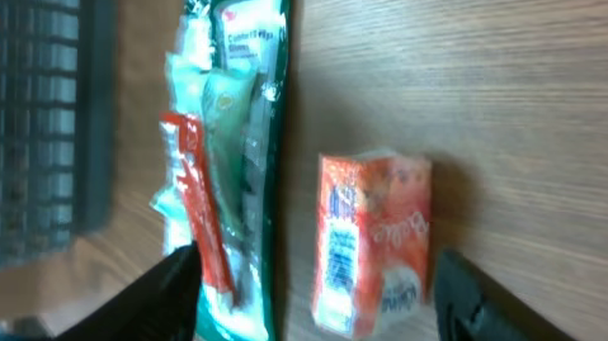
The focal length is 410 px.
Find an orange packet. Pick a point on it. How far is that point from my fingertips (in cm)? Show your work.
Where the fingertips would meet: at (316, 265), depth ≈ 9.5 cm
Orange packet: at (192, 178), depth ≈ 25.6 cm
Ahead = object depth − fingertip depth = 25.6 − 9.5 = 16.1 cm
Right of the fingertips ≈ -7.8 cm
Down from the fingertips ≈ 0.5 cm
Straight-line distance = √(ahead² + right² + down²) = √(16.1² + (-7.8)² + 0.5²) = 17.9 cm
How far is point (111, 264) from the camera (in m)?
0.497
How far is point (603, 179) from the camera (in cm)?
15.2
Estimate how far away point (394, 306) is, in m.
0.172
